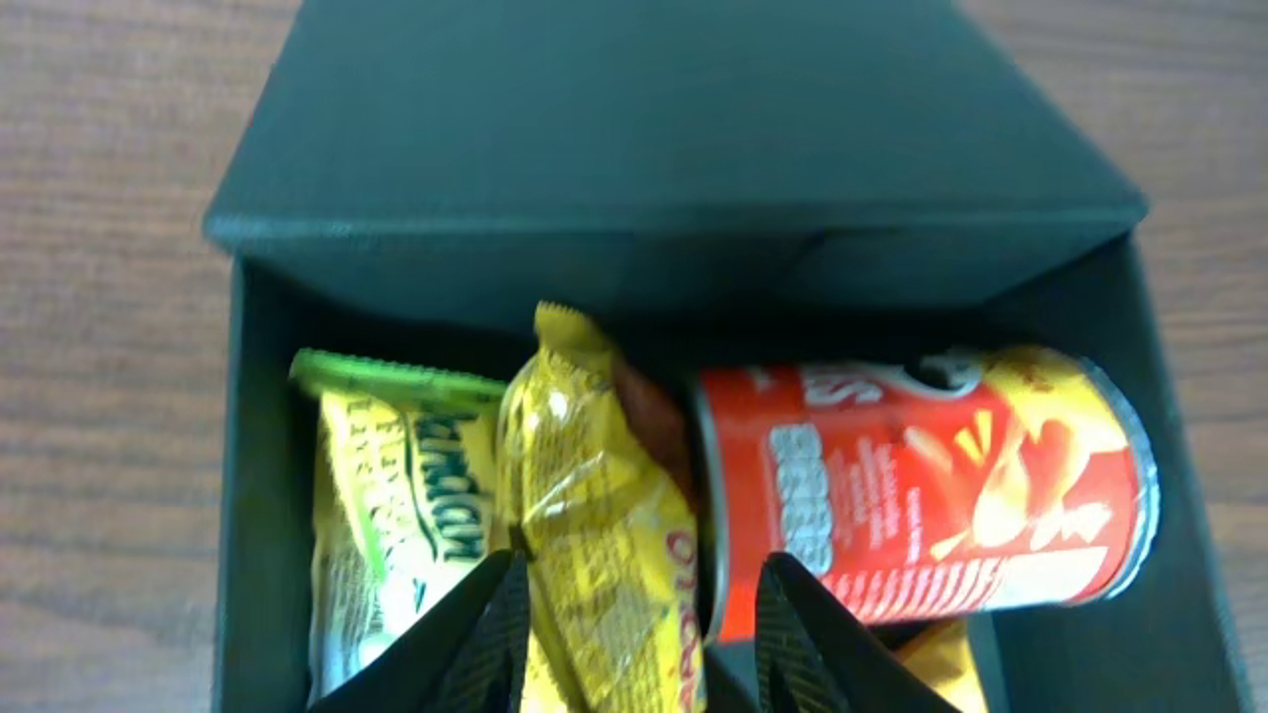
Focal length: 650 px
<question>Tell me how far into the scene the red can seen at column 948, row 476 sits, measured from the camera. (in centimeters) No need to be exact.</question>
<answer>~14 centimeters</answer>
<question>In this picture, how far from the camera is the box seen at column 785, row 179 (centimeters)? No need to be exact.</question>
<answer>~14 centimeters</answer>
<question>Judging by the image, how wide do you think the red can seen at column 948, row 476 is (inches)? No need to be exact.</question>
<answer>~2 inches</answer>
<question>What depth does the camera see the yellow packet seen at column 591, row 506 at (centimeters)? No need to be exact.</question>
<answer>~13 centimeters</answer>
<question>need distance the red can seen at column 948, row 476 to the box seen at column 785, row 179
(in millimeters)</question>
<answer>~73 millimeters</answer>
